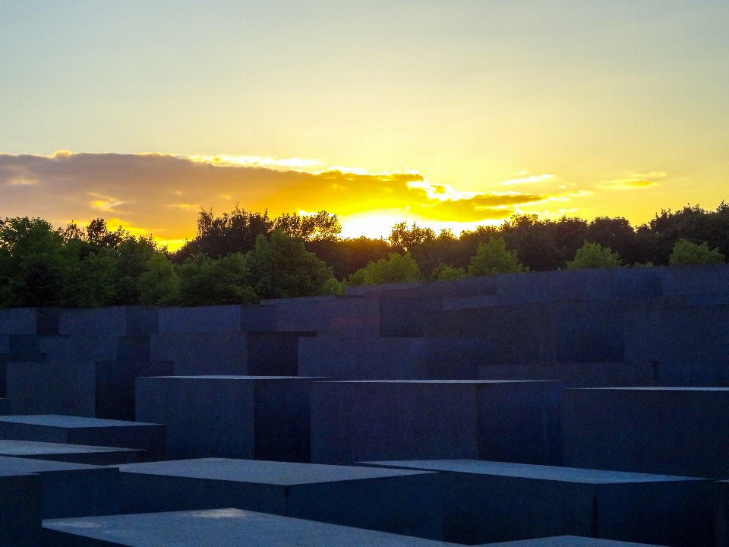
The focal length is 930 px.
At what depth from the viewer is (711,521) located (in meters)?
7.17

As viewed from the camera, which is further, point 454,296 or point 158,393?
point 454,296

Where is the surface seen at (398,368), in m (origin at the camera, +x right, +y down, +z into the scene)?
(0.53, 1.48, 14.45)

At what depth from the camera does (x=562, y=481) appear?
684 centimetres

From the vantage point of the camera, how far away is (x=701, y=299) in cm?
1627

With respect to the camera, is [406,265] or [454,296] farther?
[406,265]

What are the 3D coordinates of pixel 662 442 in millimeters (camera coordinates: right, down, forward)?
(2773, 1572, 8609)

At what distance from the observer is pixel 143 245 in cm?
5534

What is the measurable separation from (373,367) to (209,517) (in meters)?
9.61

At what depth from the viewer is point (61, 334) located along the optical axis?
27000mm

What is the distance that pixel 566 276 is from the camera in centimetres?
1978

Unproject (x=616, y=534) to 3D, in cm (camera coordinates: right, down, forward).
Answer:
(182, 188, 667)

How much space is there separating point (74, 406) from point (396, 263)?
127ft

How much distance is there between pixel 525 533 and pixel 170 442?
7.39 m

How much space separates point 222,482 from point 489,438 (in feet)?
13.6

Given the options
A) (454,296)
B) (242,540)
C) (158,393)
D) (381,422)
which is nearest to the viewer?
(242,540)

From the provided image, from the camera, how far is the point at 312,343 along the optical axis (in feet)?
49.7

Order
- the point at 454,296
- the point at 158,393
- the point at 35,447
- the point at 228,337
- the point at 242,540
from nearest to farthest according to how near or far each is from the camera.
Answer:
the point at 242,540
the point at 35,447
the point at 158,393
the point at 228,337
the point at 454,296

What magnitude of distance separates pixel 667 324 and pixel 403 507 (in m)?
7.97

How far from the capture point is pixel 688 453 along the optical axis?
27.7 feet

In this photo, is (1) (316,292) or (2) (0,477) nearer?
(2) (0,477)

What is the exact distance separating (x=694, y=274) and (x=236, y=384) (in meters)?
10.7

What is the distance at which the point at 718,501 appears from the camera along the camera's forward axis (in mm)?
6148
